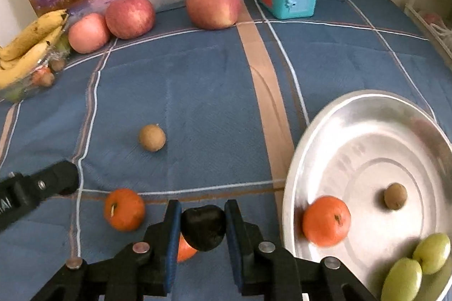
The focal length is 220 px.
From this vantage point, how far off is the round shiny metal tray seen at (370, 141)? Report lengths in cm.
around 17.8 cm

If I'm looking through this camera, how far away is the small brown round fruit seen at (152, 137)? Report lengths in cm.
around 20.2 cm

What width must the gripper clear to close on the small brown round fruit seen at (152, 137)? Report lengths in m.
around 0.025 m

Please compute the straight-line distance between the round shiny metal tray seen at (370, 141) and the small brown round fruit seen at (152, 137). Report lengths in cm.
around 22.4 cm

